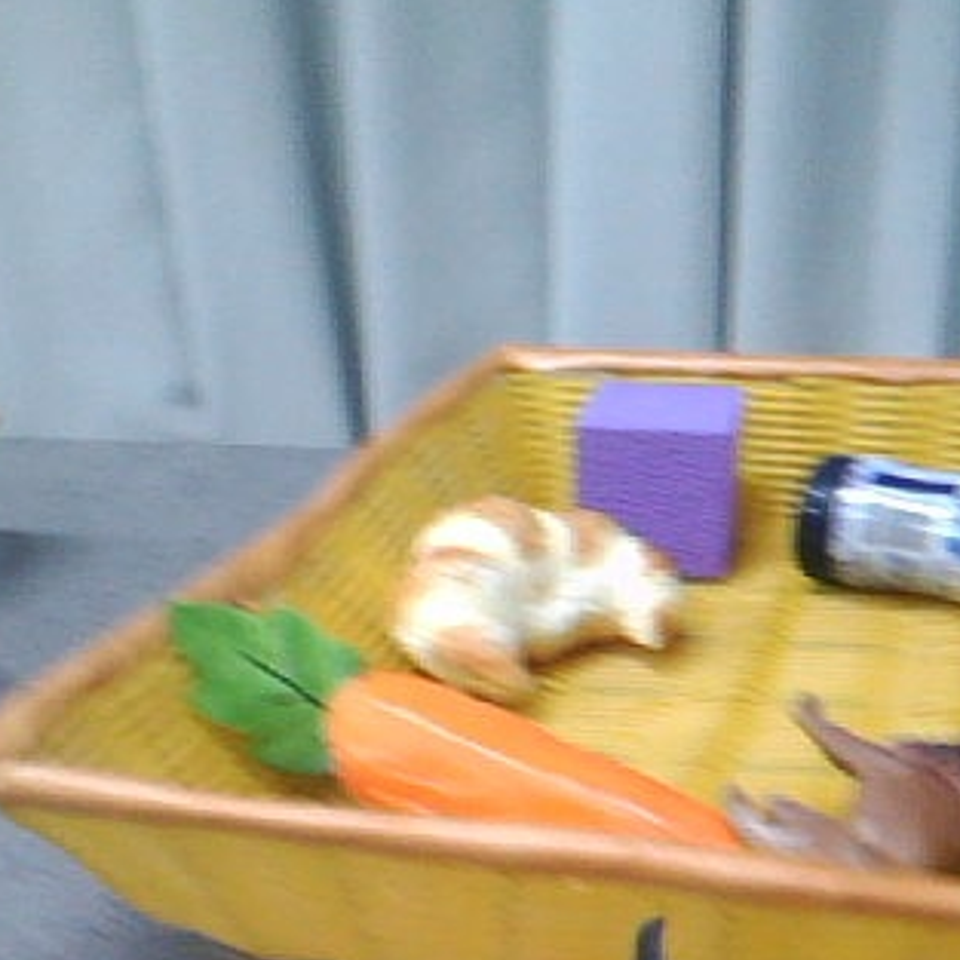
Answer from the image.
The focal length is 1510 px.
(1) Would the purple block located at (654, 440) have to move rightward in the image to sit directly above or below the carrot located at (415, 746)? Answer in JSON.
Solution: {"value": "no"}
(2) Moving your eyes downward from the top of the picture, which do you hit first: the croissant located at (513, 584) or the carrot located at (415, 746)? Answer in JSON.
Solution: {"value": "the croissant"}
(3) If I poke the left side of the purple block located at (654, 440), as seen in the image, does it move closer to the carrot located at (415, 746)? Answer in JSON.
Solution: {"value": "no"}
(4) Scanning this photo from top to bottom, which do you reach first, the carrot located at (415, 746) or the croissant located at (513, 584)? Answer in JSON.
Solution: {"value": "the croissant"}
